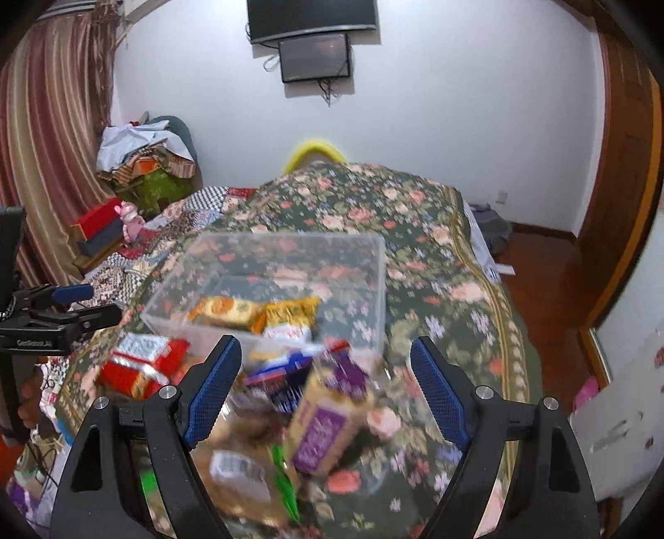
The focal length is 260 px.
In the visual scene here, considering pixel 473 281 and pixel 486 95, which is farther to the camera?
pixel 486 95

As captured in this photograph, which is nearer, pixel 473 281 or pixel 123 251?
pixel 473 281

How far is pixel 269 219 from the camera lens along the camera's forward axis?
575 millimetres

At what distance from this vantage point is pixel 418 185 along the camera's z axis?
0.668 metres

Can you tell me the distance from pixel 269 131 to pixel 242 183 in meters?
0.435

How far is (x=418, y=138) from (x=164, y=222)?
1.476 m

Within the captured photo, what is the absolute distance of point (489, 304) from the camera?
0.277 metres

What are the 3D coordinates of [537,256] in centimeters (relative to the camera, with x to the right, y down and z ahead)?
(146.4, -13.0, 131.0)

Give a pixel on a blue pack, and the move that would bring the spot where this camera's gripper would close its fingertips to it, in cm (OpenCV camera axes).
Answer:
(278, 369), offset (-3.5, 3.4, 5.3)

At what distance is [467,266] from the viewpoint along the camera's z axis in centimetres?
40.3

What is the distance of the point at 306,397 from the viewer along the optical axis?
0.155 m

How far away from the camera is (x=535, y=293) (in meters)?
1.070

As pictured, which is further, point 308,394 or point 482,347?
point 482,347

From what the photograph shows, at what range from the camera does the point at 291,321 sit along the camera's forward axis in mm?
275

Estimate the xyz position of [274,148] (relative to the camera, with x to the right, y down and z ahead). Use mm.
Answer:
(-320, -819, 1498)

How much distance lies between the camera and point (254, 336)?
0.211 metres

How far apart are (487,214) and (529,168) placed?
0.548 m

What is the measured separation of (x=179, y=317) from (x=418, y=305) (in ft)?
0.987
